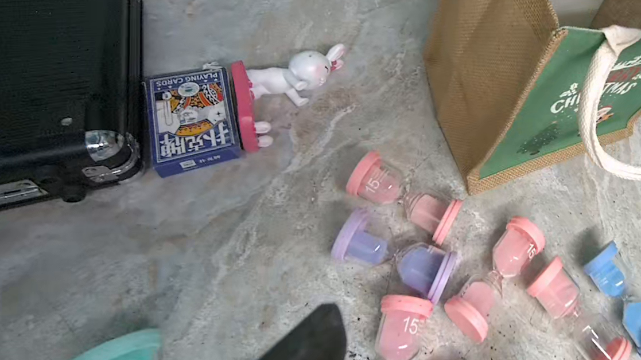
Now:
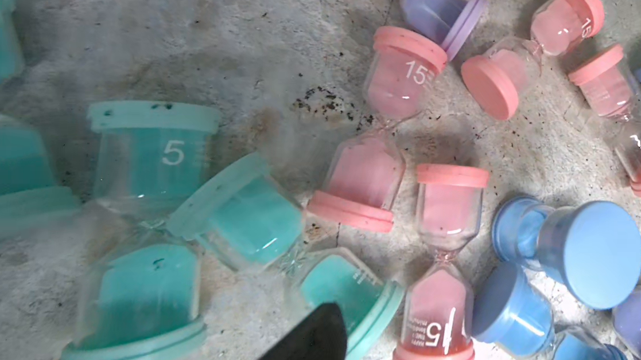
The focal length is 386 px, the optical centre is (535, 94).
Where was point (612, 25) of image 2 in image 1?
[558, 233]
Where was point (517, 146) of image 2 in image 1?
[496, 359]
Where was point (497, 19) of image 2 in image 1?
[469, 256]
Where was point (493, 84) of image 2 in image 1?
[466, 319]
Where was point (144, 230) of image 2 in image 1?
out of view
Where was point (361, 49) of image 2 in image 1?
[372, 311]
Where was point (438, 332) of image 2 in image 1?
out of view
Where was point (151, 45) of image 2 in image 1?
[234, 349]
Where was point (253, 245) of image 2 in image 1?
out of view
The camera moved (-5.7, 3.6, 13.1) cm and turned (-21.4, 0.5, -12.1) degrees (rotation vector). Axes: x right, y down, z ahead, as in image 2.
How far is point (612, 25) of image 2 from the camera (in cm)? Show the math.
Match in image 1: (558, 233)
Lens distortion: small, but non-square pixels can throw off triangulation
Estimated depth ≈ 32.7 cm
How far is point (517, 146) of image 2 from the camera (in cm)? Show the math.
Match in image 1: (496, 359)
Lens distortion: small, but non-square pixels can throw off triangulation
Estimated depth ≈ 27.3 cm
